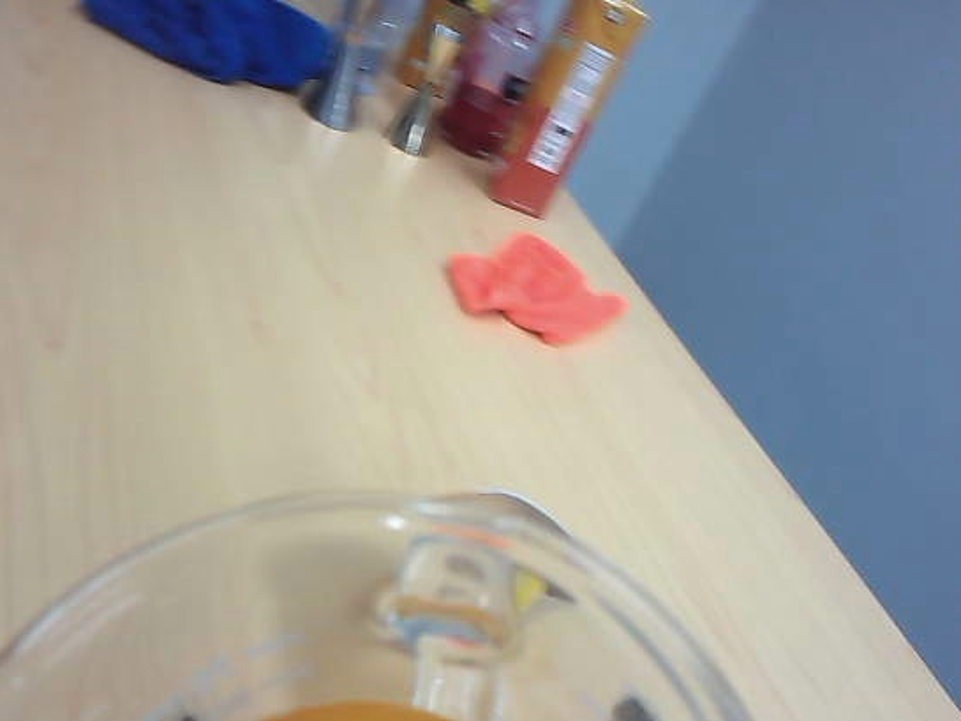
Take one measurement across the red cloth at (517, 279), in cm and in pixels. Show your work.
Physical size ~ 17.0 cm
Edges: (453, 256), (617, 316)
Apparent size = sqrt((617 - 453)**2 + (316 - 256)**2) = 175 px
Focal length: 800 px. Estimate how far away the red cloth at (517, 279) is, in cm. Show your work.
Depth = focal length * physical size / apparent size = 800 * 17.0 / 175 = 77.7 cm
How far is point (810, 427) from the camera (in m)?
1.878
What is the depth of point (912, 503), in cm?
162.4
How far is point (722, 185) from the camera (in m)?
2.264
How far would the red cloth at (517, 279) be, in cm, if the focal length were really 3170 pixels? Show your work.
Depth = focal length * physical size / apparent size = 3170 * 17.0 / 175 = 307.9 cm
